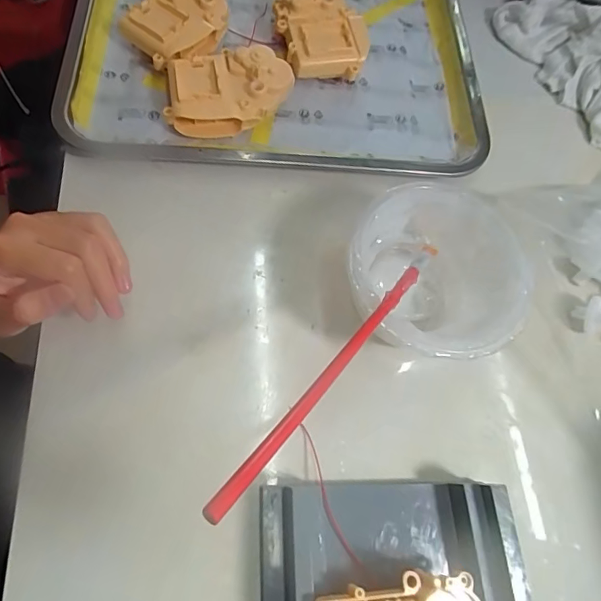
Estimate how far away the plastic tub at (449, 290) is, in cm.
30.0
